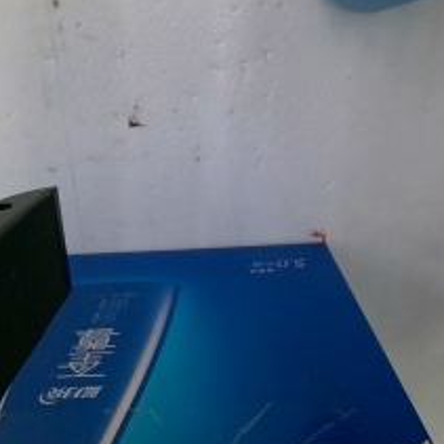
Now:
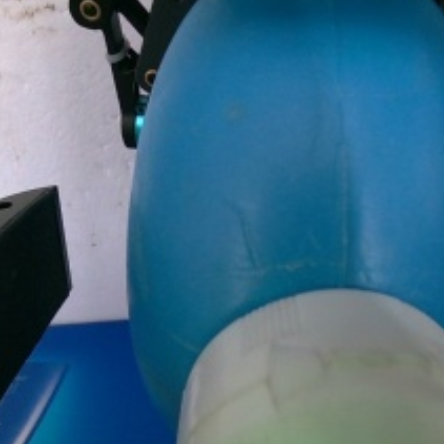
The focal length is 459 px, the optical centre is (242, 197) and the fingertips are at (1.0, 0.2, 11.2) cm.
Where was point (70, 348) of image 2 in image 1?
[173, 270]
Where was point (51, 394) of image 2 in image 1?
[169, 309]
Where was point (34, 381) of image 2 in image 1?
[146, 298]
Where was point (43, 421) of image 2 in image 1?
[169, 333]
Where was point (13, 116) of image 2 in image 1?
[121, 4]
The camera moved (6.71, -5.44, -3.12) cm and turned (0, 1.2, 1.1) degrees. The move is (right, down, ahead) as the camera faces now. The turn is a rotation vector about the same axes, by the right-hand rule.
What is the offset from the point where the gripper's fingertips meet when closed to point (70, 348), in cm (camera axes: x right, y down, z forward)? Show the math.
Match in image 1: (173, 270)
Lens distortion: small
Corrected for the turn = (173, 270) rotated by (0, -1.2, -1.1) degrees = (165, 272)
Shift in x = 165 - 70 = 95 px
Pixels from centre = 165 - 242 = -77 px
Depth = (focal length · move right - pixels from centre · move ahead) / shift = (459 · 6.71 - (-77) · (-3.12)) / 95 = (3079.89 - 240.24) / 95 = 2839.65 / 95 = 29.9 cm
Right of the camera = (x - centre x) · depth / focal length = (70 - 242) · 29.9 / 459 = -11.2 cm
Down from the camera = (y - centre y) · depth / focal length = (348 - 197) · 29.9 / 459 = 9.8 cm
Offset = (right, down, depth) - fingertips = (-11.2, 9.8, 29.9) - (1.0, 0.2, 11.2) = (-12.2, 9.6, 18.7) cm
Would the fingertips close on that exact spot? no
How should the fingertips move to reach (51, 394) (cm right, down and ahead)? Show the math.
Match in image 1: (169, 309)
Lens distortion: small
Corrected for the turn = (169, 309) rotated by (0, -1.2, -1.1) degrees = (161, 311)
Shift in x = 161 - 51 = 110 px
Pixels from centre = 161 - 242 = -81 px
Depth = (focal length · move right - pixels from centre · move ahead) / shift = (459 · 6.71 - (-81) · (-3.12)) / 110 = (3079.89 - 252.72) / 110 = 2827.17 / 110 = 25.7 cm
Right of the camera = (x - centre x) · depth / focal length = (51 - 242) · 25.7 / 459 = -10.7 cm
Down from the camera = (y - centre y) · depth / focal length = (394 - 197) · 25.7 / 459 = 11.0 cm
Offset = (right, down, depth) - fingertips = (-10.7, 11.0, 25.7) - (1.0, 0.2, 11.2) = (-11.7, 10.8, 14.5) cm
Would the fingertips close on that exact spot? no
